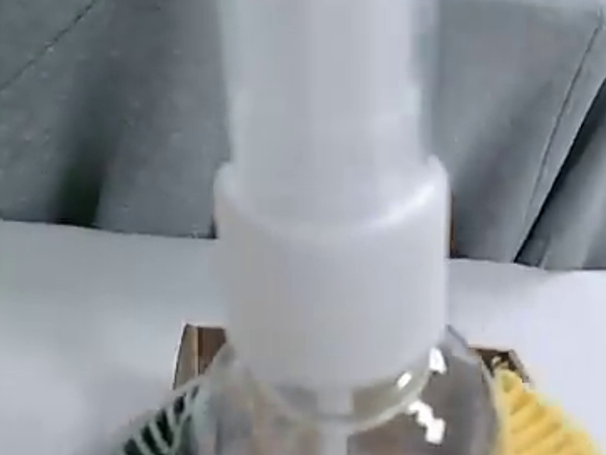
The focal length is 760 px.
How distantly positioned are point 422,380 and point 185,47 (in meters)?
0.407

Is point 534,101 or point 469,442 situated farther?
point 534,101

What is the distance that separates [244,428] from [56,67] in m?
0.414

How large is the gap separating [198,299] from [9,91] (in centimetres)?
17.1

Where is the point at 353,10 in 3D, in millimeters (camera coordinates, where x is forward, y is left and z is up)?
(74, -5, 21)

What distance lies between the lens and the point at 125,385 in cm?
38.8

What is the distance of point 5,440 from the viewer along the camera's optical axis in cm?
34.6

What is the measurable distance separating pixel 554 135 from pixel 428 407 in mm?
510

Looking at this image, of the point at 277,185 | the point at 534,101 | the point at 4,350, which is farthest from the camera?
the point at 534,101

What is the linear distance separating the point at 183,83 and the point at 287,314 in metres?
0.417

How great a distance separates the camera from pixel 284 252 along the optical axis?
0.269ft

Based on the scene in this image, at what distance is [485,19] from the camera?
498 millimetres

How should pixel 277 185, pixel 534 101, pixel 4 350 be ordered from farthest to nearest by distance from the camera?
pixel 534 101 → pixel 4 350 → pixel 277 185

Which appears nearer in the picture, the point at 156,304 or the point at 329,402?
the point at 329,402

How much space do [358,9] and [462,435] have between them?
0.168 feet

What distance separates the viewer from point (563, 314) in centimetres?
51.4

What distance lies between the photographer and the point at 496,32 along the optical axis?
1.665ft

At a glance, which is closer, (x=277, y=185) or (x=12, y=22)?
(x=277, y=185)

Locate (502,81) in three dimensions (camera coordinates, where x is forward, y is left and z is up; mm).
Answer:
(532, -140, 102)

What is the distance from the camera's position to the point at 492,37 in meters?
0.509

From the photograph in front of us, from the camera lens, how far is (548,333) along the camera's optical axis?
0.493 m

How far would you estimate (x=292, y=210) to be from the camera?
0.263 feet

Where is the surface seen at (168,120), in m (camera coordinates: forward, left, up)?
(0.496, 0.087, 0.069)
